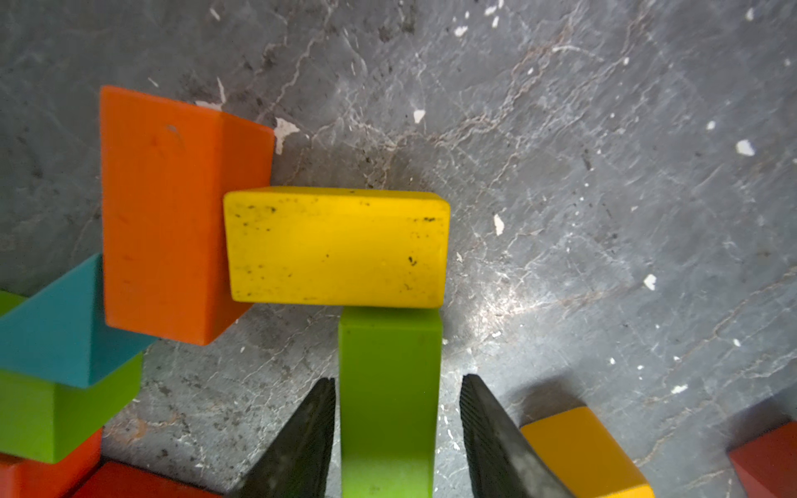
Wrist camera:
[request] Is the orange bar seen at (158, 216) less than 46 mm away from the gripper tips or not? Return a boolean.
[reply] False
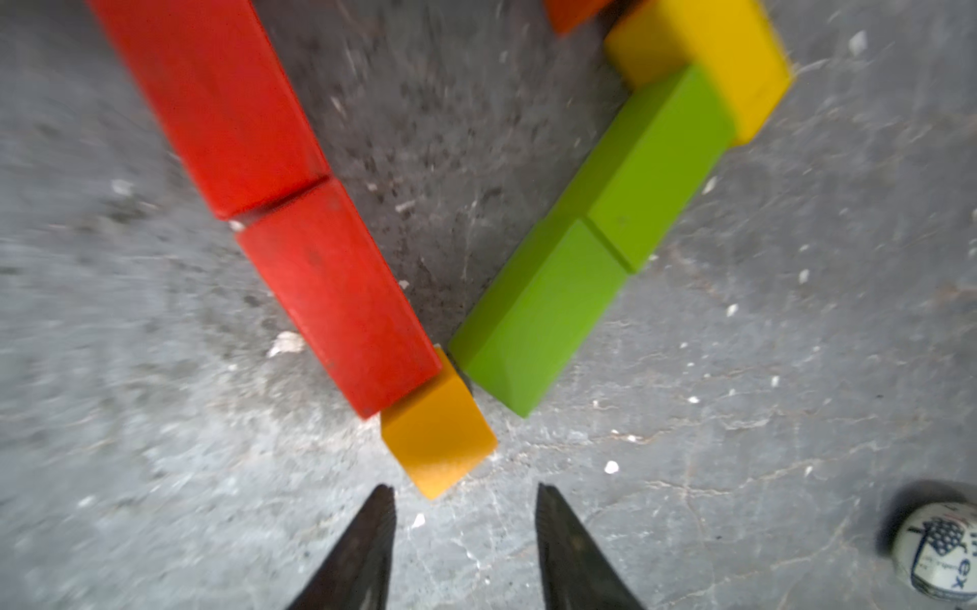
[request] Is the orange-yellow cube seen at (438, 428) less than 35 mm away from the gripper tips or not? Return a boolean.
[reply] True
